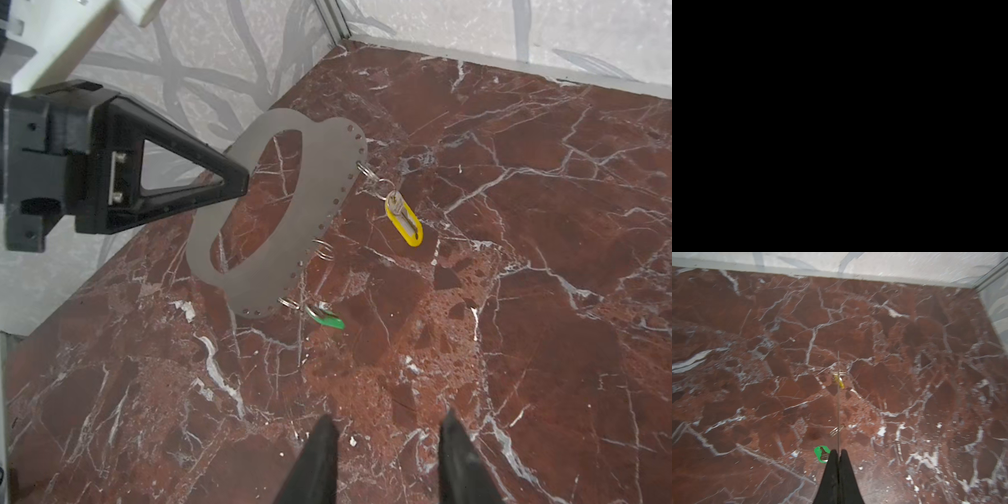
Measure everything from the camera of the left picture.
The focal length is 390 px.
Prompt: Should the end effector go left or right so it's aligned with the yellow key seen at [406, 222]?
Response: right

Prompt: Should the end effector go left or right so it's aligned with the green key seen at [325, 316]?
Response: left

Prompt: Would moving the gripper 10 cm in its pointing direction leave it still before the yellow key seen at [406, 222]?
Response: yes

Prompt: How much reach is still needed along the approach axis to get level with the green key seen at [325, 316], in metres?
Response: 0.237 m

